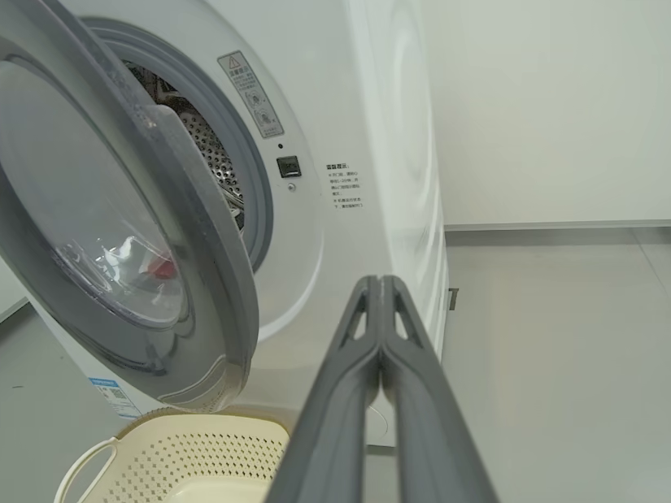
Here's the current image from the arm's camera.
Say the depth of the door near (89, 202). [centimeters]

55.0cm

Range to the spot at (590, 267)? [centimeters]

90.0cm

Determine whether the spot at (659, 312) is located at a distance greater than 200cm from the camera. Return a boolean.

false

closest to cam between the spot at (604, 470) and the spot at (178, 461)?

the spot at (604, 470)

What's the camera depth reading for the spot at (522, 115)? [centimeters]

83.9cm

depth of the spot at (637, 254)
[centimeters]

90.6cm

